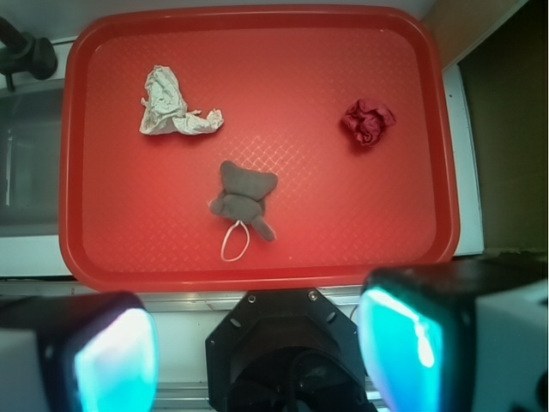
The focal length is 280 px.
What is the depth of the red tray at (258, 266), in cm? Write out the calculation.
Physical size ≈ 40.5 cm
Edge pixels: (61, 155), (450, 140)
Size in the image = √((450 - 61)² + (155 - 140)²) = 389 px
Depth = focal length × physical size / size in the image = 280 × 40.5 / 389 = 29.2 cm
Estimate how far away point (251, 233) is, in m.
0.29
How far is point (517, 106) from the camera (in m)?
0.25
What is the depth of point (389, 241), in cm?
29.2
